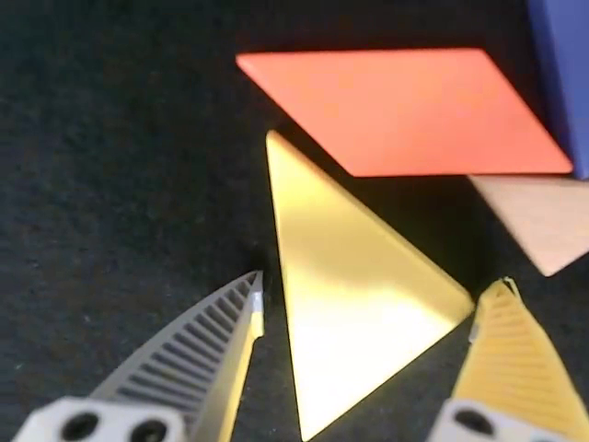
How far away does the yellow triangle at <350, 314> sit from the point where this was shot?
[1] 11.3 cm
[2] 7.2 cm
[1] 11.3 cm
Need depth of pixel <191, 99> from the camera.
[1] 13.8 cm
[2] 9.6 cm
[2] 9.6 cm
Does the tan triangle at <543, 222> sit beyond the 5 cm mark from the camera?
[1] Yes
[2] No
[1] Yes
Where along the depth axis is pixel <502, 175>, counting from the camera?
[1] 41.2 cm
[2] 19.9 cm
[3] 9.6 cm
[3] 9.6 cm
